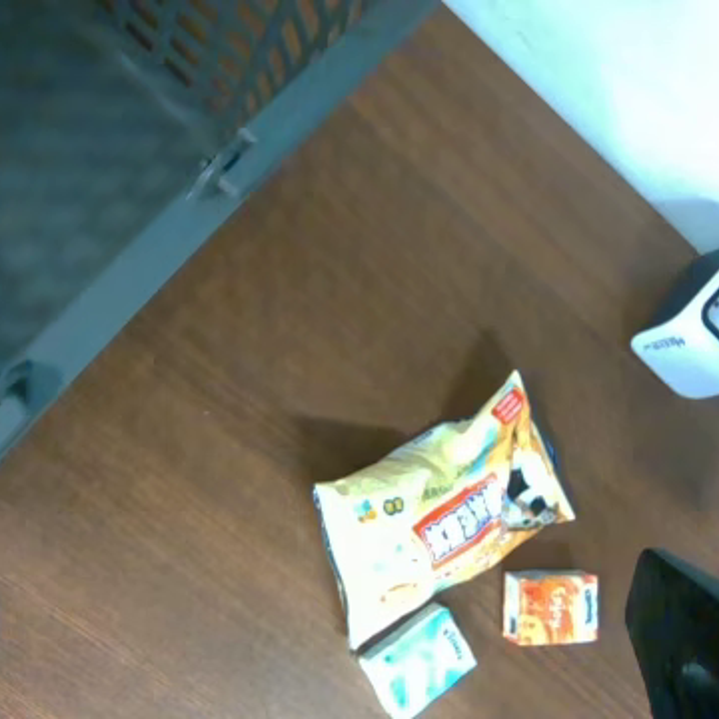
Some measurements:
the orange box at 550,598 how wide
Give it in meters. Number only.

0.057

